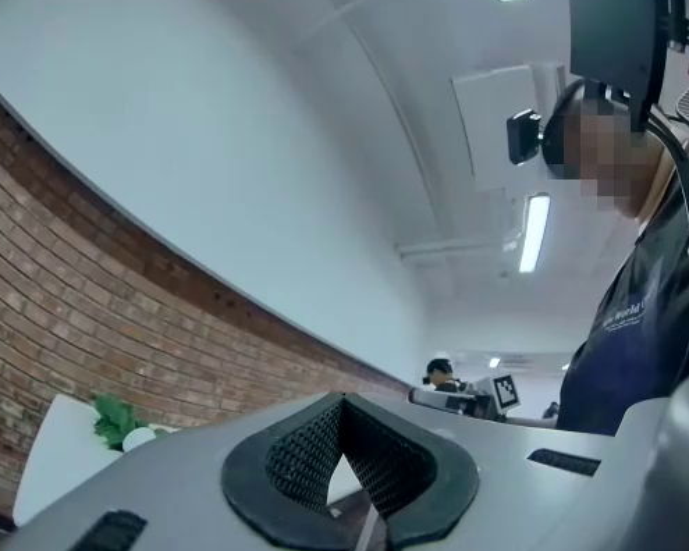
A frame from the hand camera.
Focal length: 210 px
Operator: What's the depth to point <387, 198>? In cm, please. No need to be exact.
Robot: The depth is 232 cm.
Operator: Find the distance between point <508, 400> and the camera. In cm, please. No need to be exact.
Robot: It's 26 cm away.
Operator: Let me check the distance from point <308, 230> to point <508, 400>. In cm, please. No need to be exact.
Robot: About 122 cm, straight-line.
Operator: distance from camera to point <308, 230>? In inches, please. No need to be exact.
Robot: Its depth is about 50 in.
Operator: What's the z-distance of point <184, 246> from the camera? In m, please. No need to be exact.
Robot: Roughly 0.69 m from the viewpoint.
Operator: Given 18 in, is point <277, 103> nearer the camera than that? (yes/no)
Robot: no
